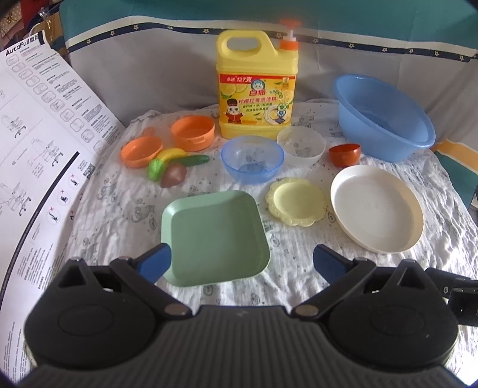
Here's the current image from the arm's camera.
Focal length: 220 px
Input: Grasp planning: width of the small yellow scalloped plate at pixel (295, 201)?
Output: 100 mm.
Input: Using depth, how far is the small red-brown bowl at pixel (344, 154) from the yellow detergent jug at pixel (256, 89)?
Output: 199 mm.
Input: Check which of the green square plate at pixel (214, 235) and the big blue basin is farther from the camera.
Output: The big blue basin.
